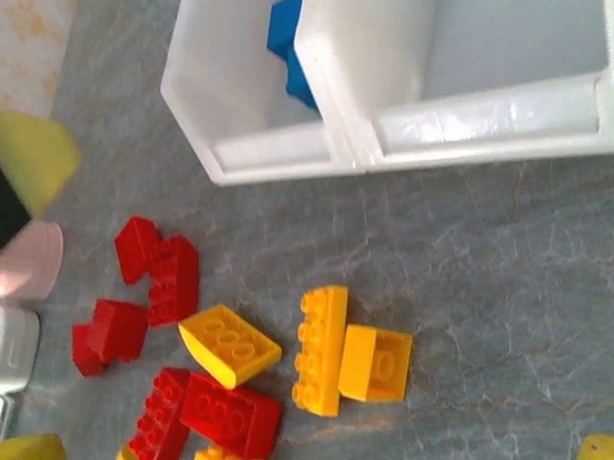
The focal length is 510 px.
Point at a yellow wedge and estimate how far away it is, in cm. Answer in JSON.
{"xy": [230, 344], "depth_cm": 29.2}
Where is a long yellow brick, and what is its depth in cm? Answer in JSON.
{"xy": [321, 349], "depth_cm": 25.4}
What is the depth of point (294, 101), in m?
0.332
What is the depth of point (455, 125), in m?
0.205
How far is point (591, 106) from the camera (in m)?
0.171
